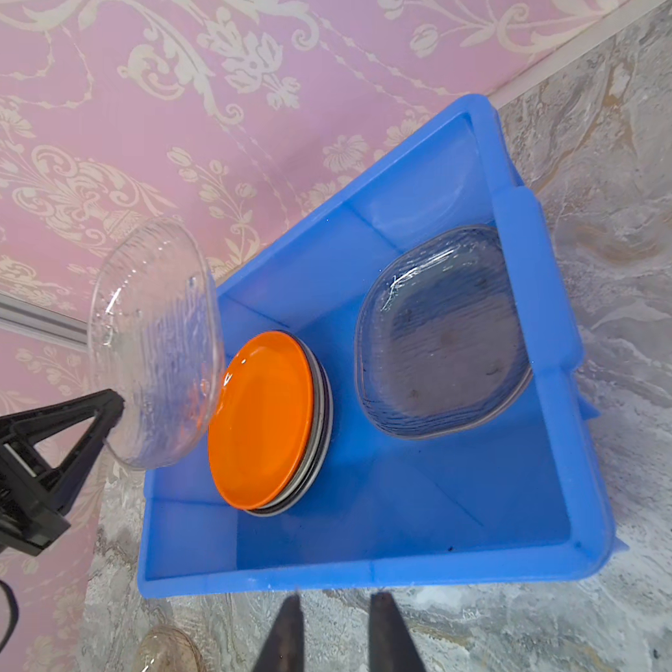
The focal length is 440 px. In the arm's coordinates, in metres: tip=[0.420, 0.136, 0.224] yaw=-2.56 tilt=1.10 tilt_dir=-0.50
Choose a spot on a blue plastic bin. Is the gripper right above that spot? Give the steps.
Blue plastic bin: pixel (484, 504)
Where the gripper would land: (597, 597)
Offset right in the picture ~ -0.052 m
Offset up in the picture ~ 0.051 m
Picture right, in the arm's axes = (cos(yaw), sin(yaw)) = (cos(-2.56), sin(-2.56)) = (-0.836, -0.549)
Picture up, in the arm's axes = (-sin(yaw), cos(yaw)) = (0.549, -0.836)
Move = offset right * picture right + offset up * picture up = -0.052 * (-0.836, -0.549) + 0.051 * (0.549, -0.836) = (0.071, -0.014) m
New position = tip + move = (0.420, 0.136) + (0.071, -0.014) = (0.491, 0.122) m
Length of the move = sqrt(0.071**2 + (-0.014)**2) = 0.072 m
Lined up (within 0.02 m)? 0.072 >= 0.02, so no
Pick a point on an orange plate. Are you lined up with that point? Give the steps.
Orange plate: pixel (263, 417)
Where the gripper would land: (597, 597)
Offset right in the picture ~ -0.234 m
Offset up in the picture ~ 0.139 m
Picture right, in the arm's axes = (cos(yaw), sin(yaw)) = (cos(-2.56), sin(-2.56)) = (-0.836, -0.549)
Picture up, in the arm's axes = (-sin(yaw), cos(yaw)) = (0.549, -0.836)
Move = offset right * picture right + offset up * picture up = -0.234 * (-0.836, -0.549) + 0.139 * (0.549, -0.836) = (0.272, 0.012) m
New position = tip + move = (0.420, 0.136) + (0.272, 0.012) = (0.692, 0.148) m
Length of the move = sqrt(0.272**2 + 0.012**2) = 0.272 m
Lined up (within 0.02 m)? 0.272 >= 0.02, so no
